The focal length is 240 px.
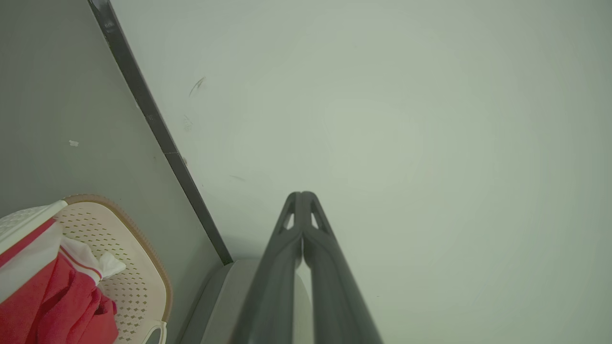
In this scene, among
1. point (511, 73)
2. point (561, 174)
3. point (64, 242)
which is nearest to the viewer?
point (64, 242)

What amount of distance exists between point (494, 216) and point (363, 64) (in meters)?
0.52

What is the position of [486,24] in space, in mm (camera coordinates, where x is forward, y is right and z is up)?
(380, 310, 245)

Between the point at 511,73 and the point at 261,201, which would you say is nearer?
the point at 511,73

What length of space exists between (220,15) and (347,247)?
2.236 feet

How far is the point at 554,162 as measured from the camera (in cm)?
48.9

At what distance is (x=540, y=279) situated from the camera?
68.8 centimetres

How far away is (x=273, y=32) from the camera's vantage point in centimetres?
44.1

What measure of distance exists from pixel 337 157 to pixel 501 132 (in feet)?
1.15

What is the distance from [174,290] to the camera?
2.006 feet

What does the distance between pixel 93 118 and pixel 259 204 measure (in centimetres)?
42.7

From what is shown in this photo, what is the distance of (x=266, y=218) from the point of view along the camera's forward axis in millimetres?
713

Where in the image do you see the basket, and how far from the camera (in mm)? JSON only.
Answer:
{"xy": [139, 267], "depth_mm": 400}

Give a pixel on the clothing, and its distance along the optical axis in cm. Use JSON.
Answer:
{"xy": [62, 296], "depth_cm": 29.1}

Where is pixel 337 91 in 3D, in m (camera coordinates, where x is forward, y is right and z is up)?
(0.487, 0.069, 0.157)

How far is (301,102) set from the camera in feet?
1.67

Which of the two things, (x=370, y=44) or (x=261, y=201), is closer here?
(x=370, y=44)

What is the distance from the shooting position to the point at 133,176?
52.1 cm

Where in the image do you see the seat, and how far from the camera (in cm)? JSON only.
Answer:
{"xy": [220, 296], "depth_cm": 63.3}

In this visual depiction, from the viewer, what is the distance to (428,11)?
1.269 ft
